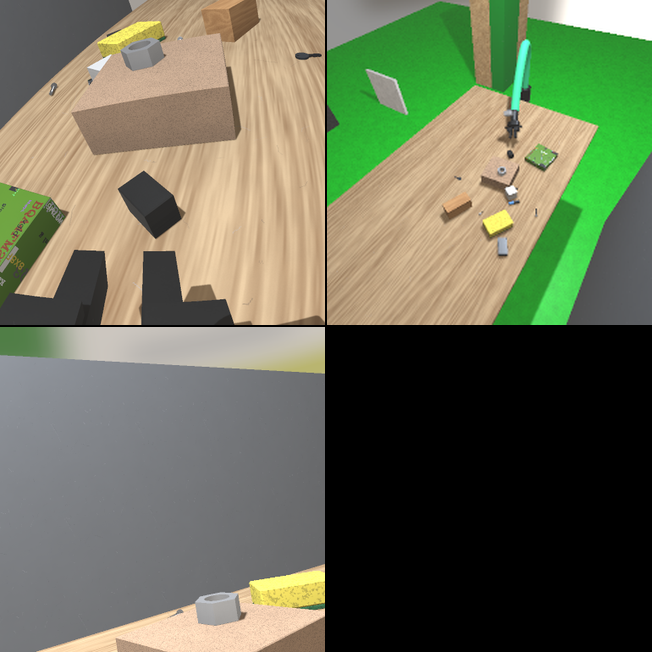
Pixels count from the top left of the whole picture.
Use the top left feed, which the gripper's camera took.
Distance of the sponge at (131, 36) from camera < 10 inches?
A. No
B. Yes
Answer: A. No
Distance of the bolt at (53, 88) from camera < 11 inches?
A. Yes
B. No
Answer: B. No
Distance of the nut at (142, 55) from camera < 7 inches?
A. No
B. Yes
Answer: A. No
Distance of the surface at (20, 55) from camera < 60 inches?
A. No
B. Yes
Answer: B. Yes
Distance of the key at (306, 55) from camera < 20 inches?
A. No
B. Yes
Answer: B. Yes
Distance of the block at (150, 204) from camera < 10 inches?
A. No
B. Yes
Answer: B. Yes
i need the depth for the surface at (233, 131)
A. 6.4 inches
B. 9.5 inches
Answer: B. 9.5 inches
